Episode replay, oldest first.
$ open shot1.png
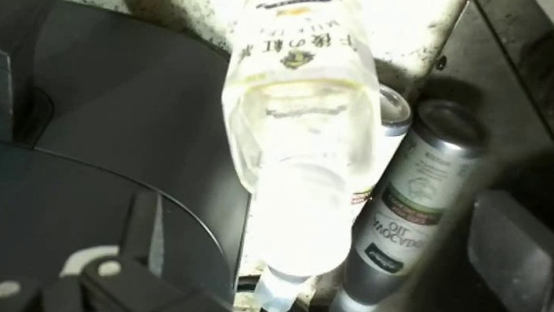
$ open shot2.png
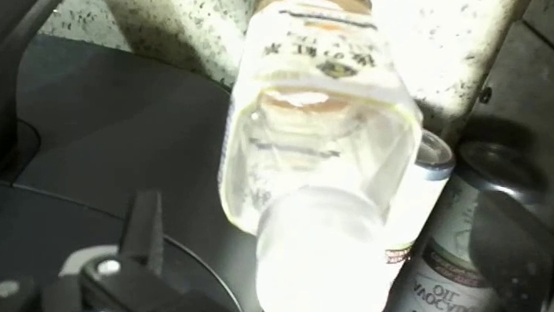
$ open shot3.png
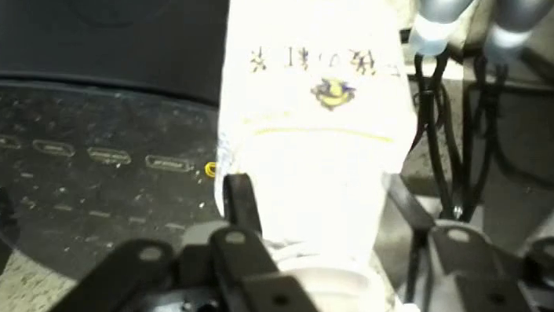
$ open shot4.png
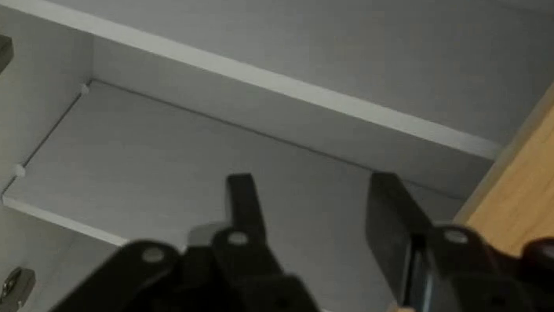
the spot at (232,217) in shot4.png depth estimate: 143 mm
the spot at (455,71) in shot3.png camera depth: 587 mm
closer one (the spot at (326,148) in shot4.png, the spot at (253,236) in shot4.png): the spot at (253,236) in shot4.png
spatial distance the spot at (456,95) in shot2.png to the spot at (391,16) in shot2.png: 62 mm
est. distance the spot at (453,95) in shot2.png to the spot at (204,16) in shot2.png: 150 mm
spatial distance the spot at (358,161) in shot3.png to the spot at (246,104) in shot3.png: 36 mm
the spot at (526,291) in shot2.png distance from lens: 141 mm
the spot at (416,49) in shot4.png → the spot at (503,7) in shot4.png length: 147 mm
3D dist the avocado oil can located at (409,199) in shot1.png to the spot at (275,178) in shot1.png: 209 mm
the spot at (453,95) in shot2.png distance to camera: 345 mm
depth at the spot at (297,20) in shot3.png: 184 mm
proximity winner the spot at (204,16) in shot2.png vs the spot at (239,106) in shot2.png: the spot at (239,106) in shot2.png
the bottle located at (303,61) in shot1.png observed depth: 218 mm
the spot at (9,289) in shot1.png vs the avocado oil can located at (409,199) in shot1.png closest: the spot at (9,289) in shot1.png
